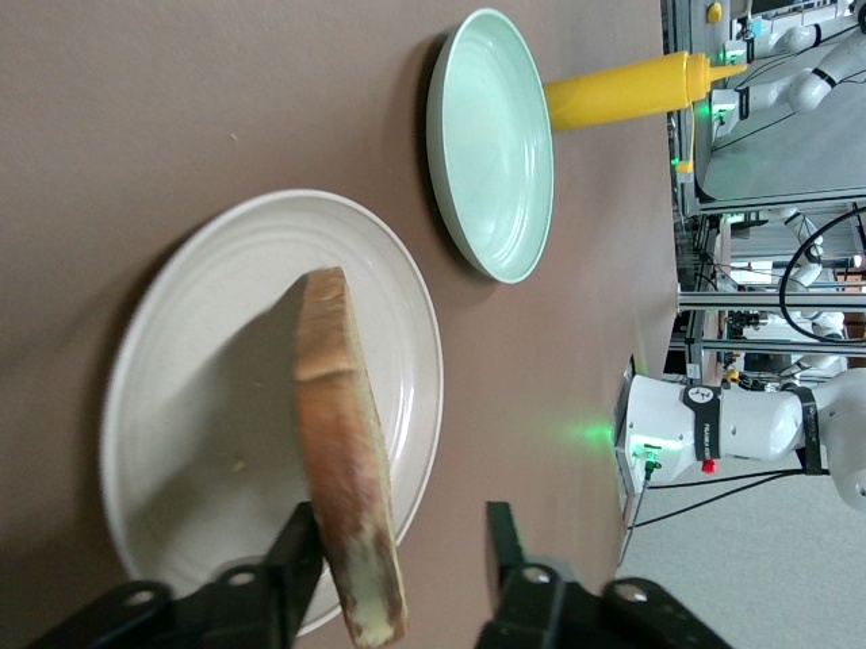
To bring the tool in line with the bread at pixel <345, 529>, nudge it left.
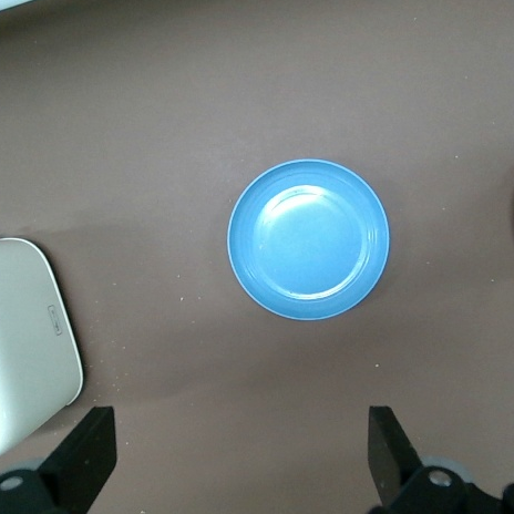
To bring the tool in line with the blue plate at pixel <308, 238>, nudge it right.
